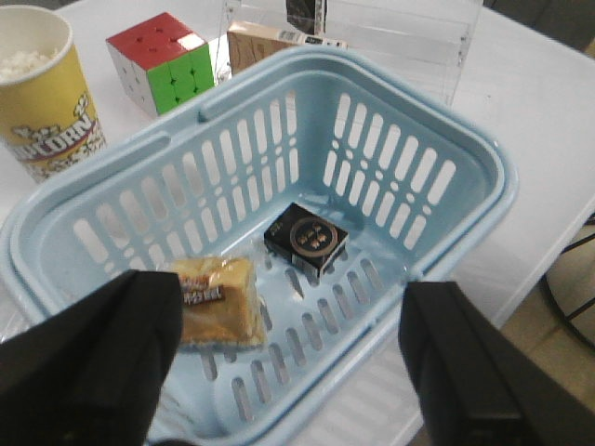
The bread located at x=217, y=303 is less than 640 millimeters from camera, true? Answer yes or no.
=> Yes
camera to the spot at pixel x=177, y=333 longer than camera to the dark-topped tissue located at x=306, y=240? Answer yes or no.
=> No
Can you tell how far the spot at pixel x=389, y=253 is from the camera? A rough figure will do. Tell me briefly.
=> From the lens, the spot at pixel x=389, y=253 is about 48 centimeters away.
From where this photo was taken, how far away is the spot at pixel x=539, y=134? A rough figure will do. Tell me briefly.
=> The spot at pixel x=539, y=134 sits 60 centimeters from the camera.
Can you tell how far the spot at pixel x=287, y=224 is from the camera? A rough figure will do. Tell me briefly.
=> The spot at pixel x=287, y=224 lies at roughly 47 centimeters from the camera.
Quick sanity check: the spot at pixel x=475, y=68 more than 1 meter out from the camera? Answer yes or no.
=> No
